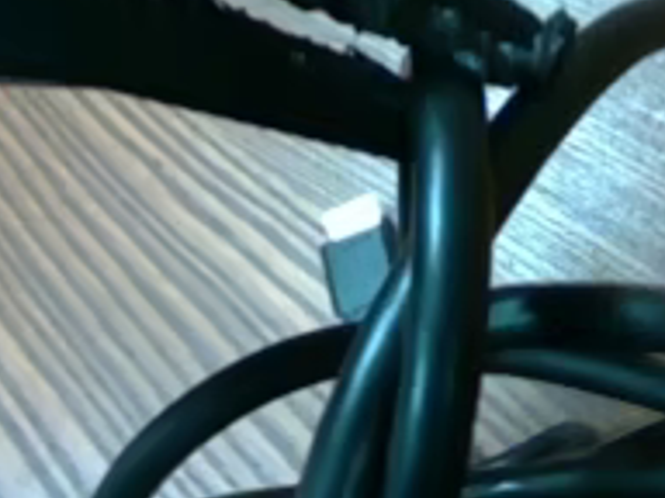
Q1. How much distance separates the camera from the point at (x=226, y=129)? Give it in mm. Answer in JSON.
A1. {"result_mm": 340}

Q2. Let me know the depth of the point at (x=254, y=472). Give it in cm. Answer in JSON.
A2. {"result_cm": 29.7}

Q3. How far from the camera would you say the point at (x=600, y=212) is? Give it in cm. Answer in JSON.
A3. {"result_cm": 27.3}

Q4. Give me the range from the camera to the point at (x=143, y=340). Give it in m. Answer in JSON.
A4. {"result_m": 0.329}

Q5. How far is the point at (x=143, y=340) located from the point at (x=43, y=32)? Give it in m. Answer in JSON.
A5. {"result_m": 0.250}

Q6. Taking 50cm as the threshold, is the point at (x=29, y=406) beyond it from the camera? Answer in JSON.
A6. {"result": false}

